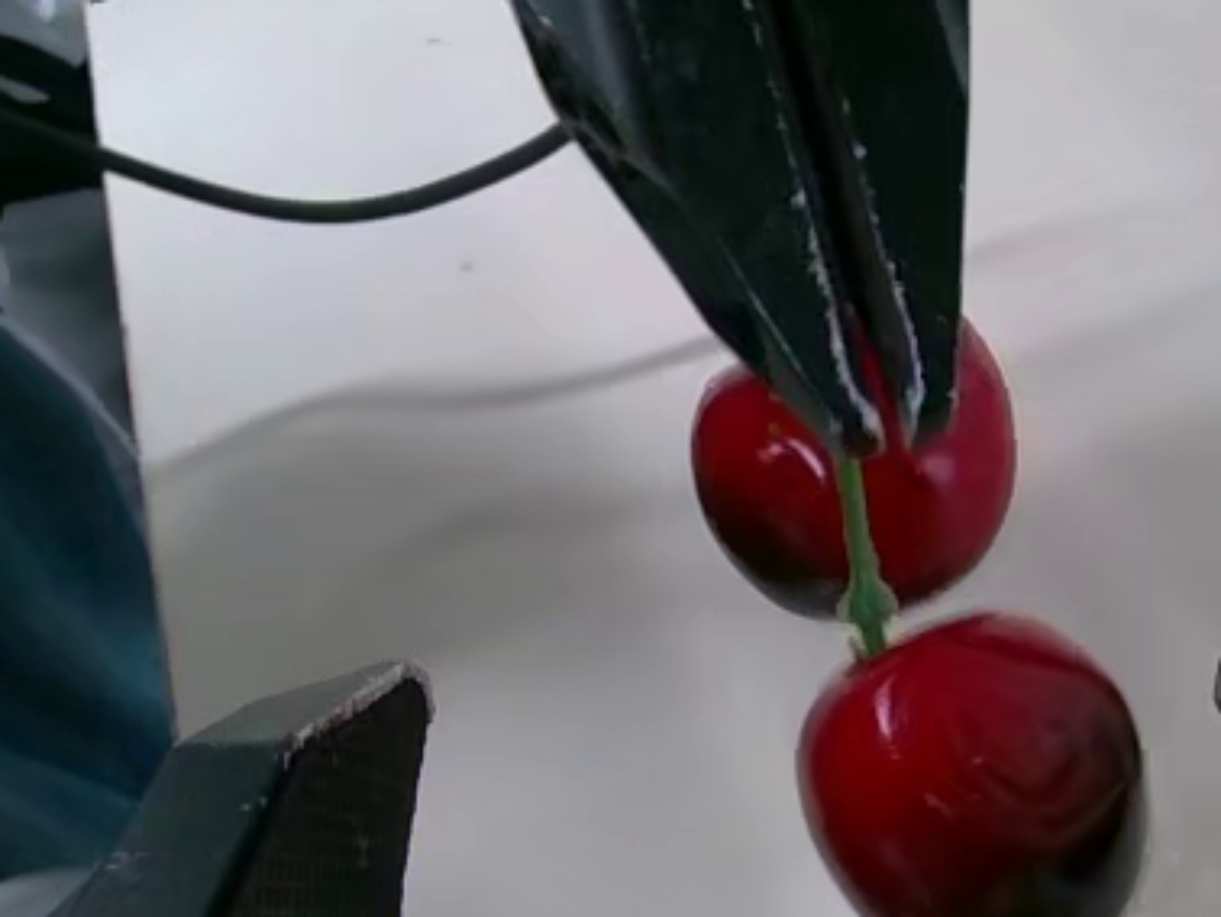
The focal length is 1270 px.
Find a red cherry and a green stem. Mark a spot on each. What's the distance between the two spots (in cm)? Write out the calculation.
Red cherry: pixel (967, 757), depth ≈ 8.6 cm
Green stem: pixel (867, 602), depth ≈ 10.6 cm
Difference in the image plane ≈ 1.1 cm
Depth difference = 10.6 - 8.6 = 2.0 cm
Distance = sqrt(difference in the image plane^2 + depth difference^2) = sqrt(1.1^2 + 2.0^2) = 2.3 cm
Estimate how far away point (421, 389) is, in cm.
33.9
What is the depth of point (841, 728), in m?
0.094
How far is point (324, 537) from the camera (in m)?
0.322
